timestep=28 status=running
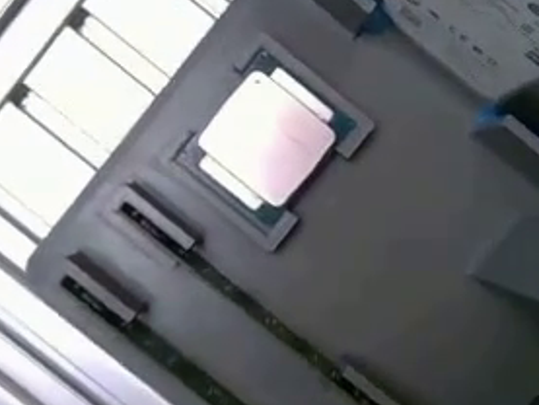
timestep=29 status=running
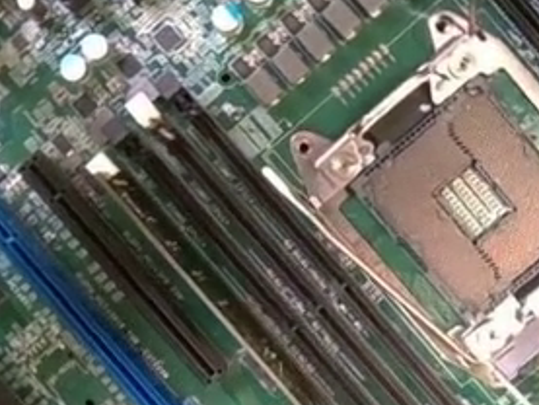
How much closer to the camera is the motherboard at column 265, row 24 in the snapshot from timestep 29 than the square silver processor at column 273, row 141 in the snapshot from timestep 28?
5.7 cm
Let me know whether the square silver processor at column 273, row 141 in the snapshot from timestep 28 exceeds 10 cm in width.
no
